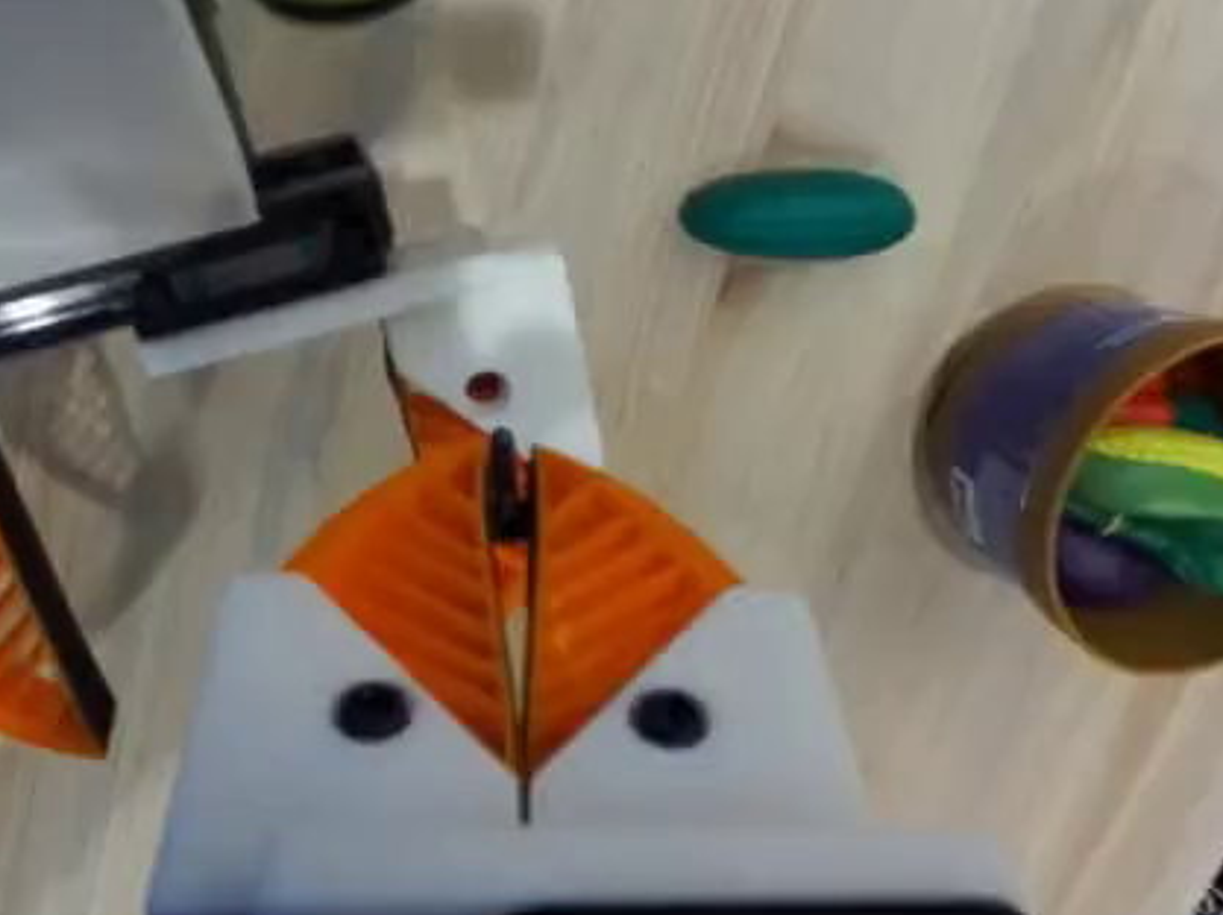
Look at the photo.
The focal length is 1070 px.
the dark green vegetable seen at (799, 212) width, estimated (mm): 34
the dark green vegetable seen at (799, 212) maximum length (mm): 90
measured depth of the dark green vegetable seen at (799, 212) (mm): 398
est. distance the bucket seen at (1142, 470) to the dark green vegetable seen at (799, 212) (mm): 155
